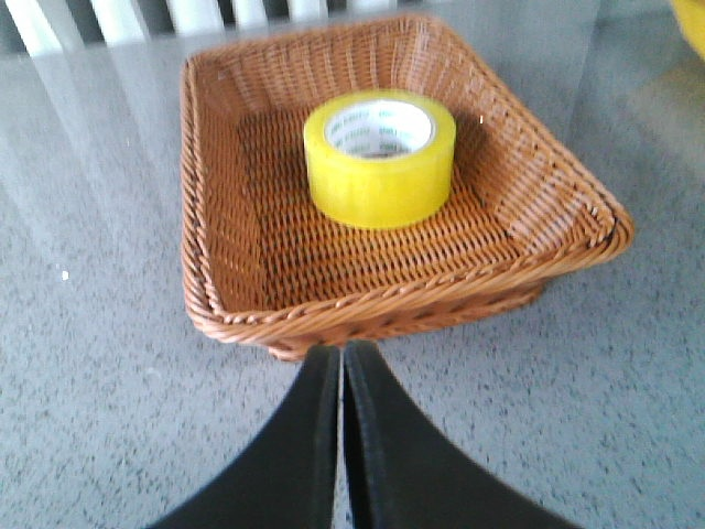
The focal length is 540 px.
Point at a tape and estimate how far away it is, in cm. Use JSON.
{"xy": [378, 146], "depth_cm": 44.4}
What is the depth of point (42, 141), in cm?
52.2
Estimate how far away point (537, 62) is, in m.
0.592
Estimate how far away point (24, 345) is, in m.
0.341
